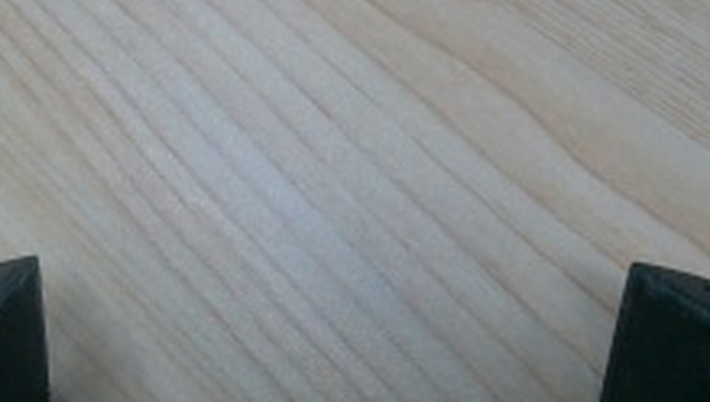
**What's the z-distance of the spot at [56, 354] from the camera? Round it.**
approx. 10 centimeters

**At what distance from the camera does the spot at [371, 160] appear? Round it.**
approx. 12 centimeters

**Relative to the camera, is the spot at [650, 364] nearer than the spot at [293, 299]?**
yes

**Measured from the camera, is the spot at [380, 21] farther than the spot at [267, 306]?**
yes

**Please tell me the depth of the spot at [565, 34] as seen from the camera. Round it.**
approx. 15 centimeters

